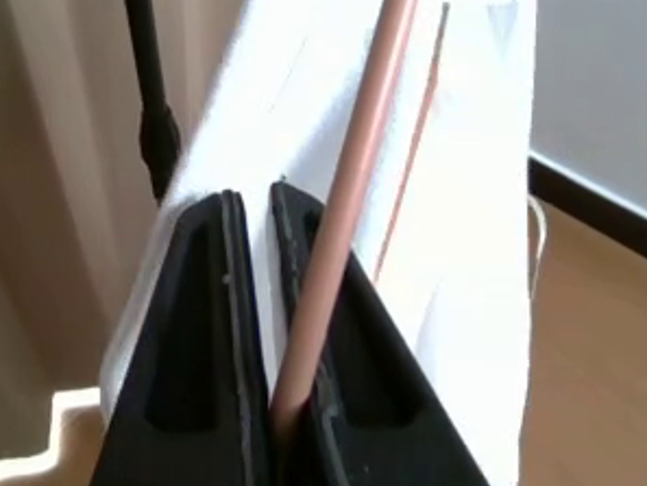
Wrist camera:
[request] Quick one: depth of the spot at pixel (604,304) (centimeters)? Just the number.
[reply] 154.3
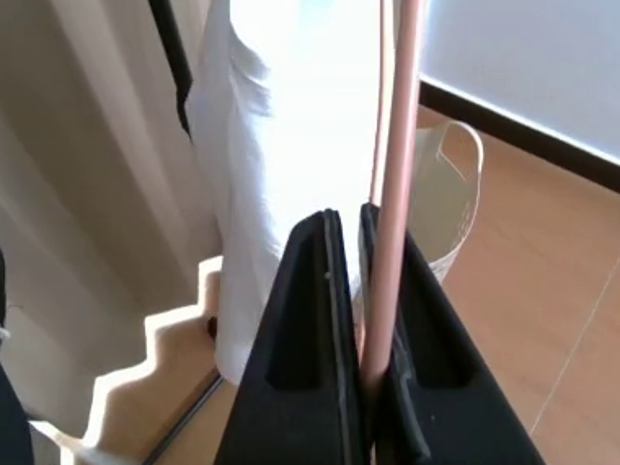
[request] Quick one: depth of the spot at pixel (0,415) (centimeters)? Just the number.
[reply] 46.8
